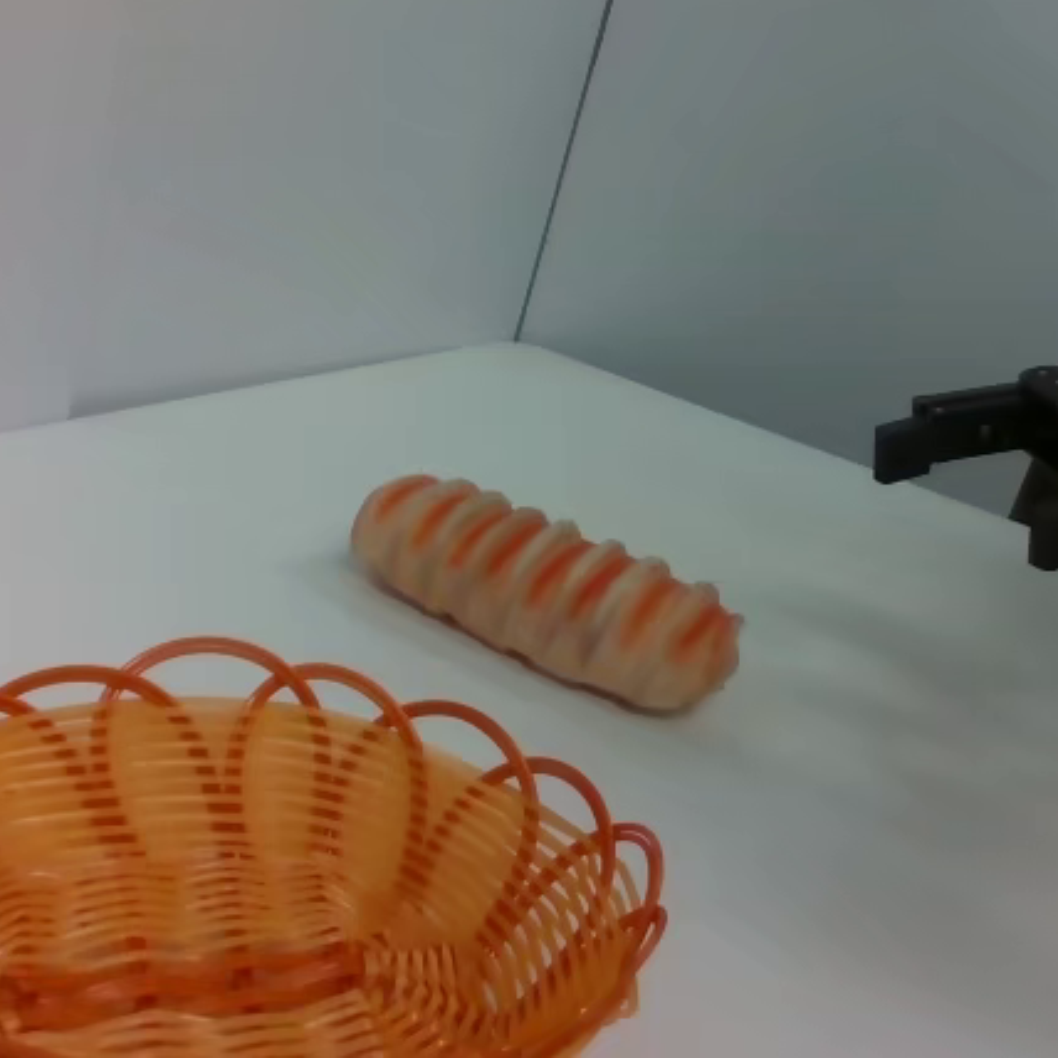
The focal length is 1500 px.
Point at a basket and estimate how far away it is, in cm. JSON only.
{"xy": [169, 896], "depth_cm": 32.4}
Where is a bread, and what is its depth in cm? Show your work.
Position in the image: (550, 589)
Edges: (356, 514), (730, 671)
Apparent size = sqrt((730 - 356)^2 + (671 - 514)^2) = 406 px
Physical size ≈ 13.9 cm
Distance = focal length * physical size / apparent size = 1500 * 13.9 / 406 = 51.4 cm
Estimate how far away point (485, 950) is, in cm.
32.8
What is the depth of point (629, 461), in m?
0.748
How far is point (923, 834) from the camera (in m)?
0.454
